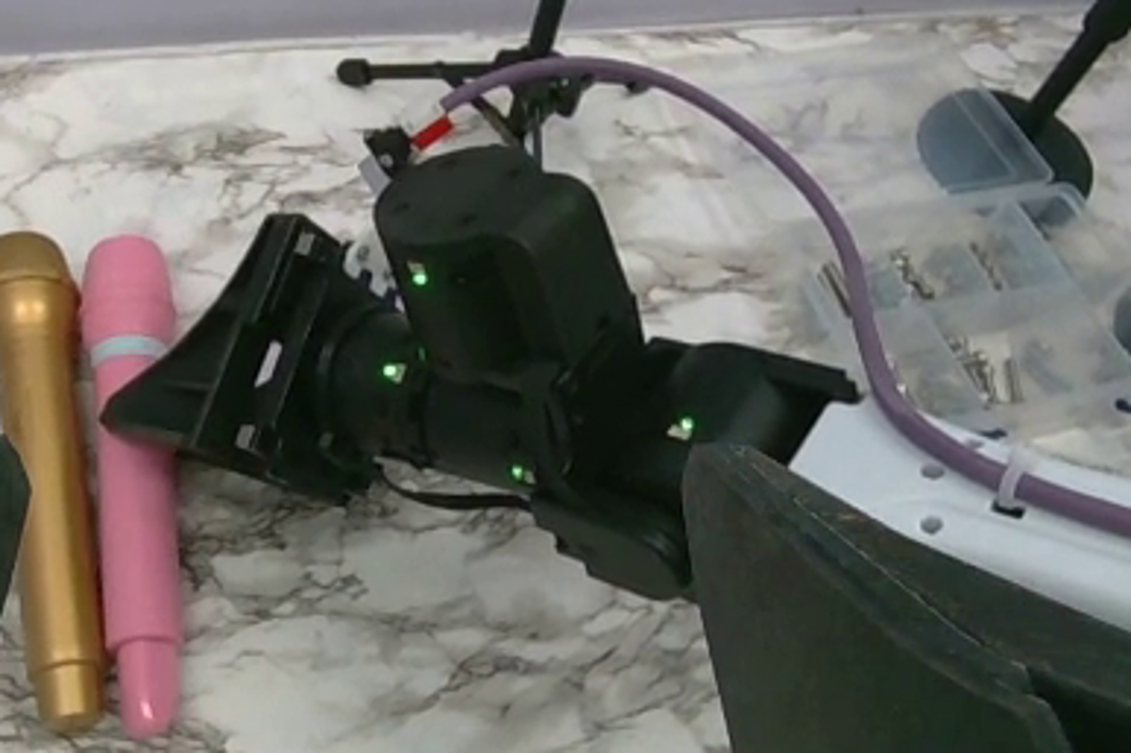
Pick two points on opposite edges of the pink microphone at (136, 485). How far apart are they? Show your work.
Real span ≈ 3.2 cm
Endpoints: (96, 487), (173, 485)
Apparent span = sqrt((173 - 96)^2 + (487 - 485)^2) = 77 px
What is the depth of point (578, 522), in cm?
36.4
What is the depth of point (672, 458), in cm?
35.3
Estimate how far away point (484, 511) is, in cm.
54.2
